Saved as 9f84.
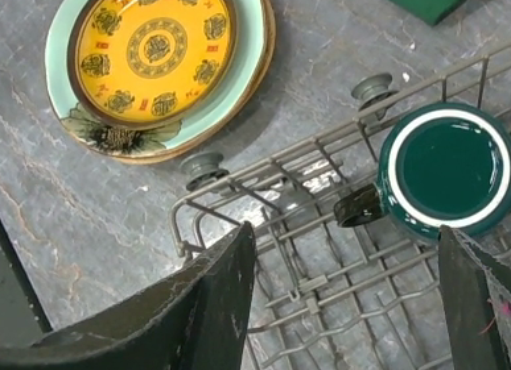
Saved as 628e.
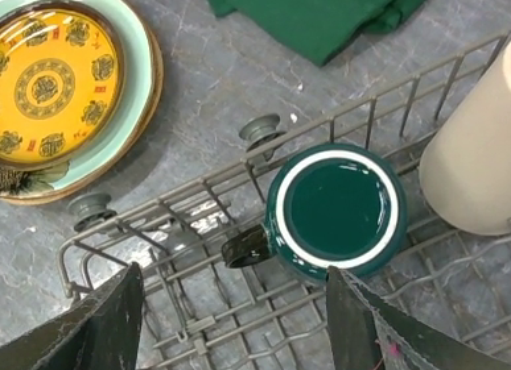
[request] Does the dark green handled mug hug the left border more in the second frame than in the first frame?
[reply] Yes
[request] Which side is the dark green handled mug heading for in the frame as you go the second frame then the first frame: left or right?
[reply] Right
